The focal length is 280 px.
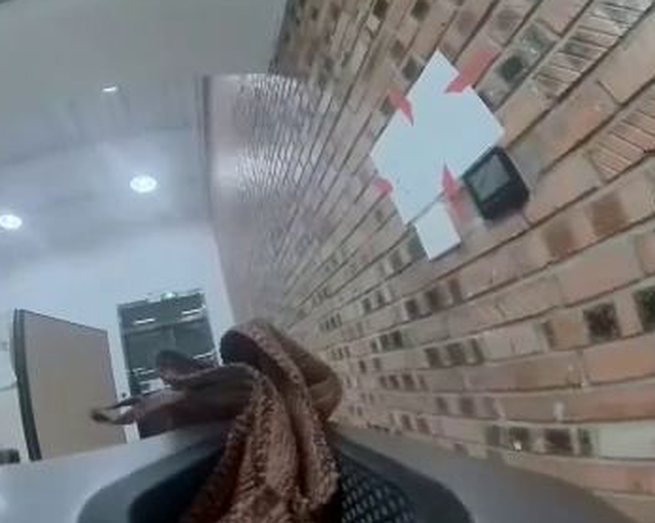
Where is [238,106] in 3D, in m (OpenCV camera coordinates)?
(-0.620, -1.153, 1.902)

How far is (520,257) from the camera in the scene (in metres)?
0.425

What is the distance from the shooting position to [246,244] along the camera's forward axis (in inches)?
101.21

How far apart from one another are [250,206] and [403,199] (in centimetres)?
168.2

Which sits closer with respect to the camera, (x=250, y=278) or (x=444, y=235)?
(x=444, y=235)

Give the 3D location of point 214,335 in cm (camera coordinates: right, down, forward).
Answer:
(-232.4, 152.4, 544.1)

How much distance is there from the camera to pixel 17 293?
4067mm

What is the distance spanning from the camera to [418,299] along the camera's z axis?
66.4 cm

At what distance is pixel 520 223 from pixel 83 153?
6.637 m

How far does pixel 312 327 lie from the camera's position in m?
1.366

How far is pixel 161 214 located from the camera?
572.4cm

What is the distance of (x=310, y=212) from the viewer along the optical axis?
1.144 m

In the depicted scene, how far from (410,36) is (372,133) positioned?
24.1 centimetres

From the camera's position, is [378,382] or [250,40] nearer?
[378,382]

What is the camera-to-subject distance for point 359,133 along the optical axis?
746 millimetres

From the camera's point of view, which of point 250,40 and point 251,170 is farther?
point 251,170

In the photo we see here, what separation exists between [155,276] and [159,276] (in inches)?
3.29
